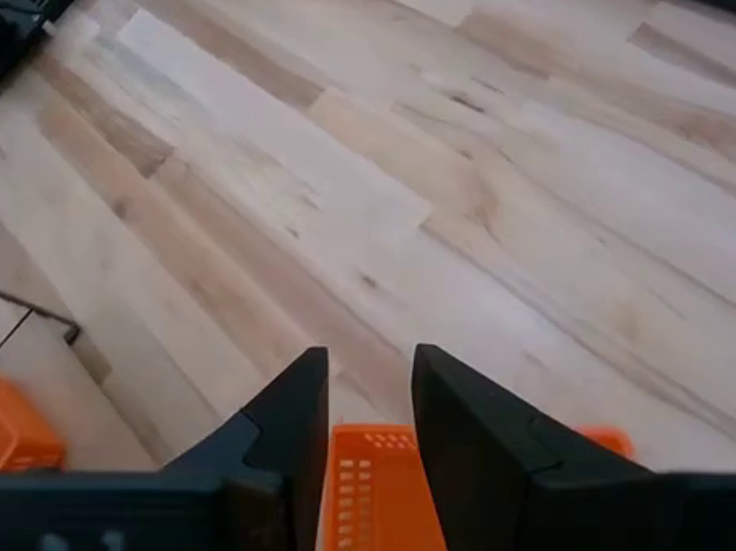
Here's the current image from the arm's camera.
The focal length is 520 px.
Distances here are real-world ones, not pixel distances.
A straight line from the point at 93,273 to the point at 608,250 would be 0.415 m long.
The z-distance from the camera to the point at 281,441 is 0.066 m.
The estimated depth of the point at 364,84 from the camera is 0.444 m.
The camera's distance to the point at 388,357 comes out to 0.360 m.
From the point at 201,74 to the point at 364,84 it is 0.174 m.
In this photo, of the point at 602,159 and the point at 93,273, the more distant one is the point at 93,273.
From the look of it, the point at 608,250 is 0.347 m from the camera.
